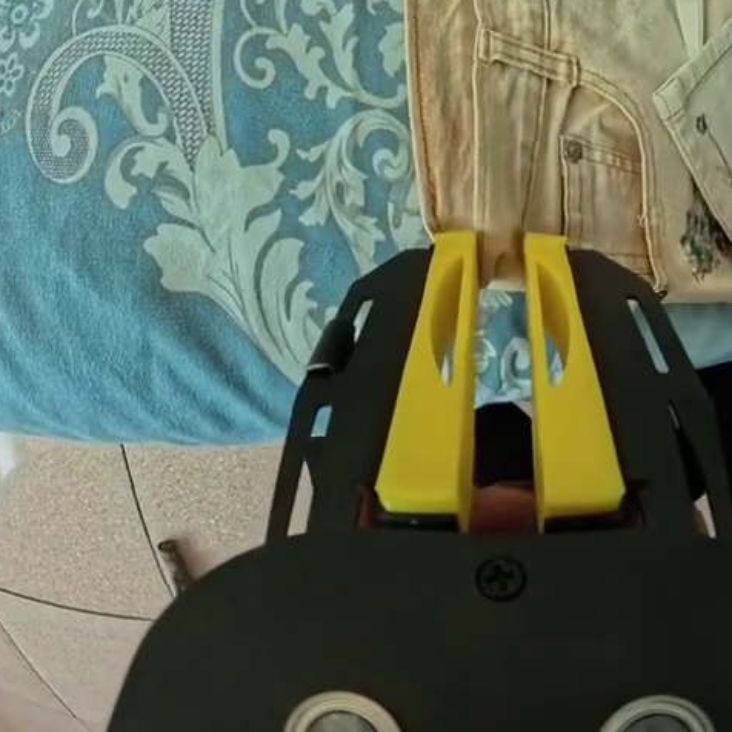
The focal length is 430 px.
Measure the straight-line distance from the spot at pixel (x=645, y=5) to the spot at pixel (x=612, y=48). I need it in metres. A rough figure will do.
I get 0.06 m.
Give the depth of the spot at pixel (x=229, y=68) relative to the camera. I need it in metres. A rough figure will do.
About 0.19 m from the camera.
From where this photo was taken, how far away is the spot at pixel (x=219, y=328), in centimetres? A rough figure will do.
It's roughly 23 cm from the lens.
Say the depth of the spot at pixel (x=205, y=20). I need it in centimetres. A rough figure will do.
About 18 cm from the camera.
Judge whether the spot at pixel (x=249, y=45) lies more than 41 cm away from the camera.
Nope.
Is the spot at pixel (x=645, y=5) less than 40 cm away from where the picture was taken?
Yep.
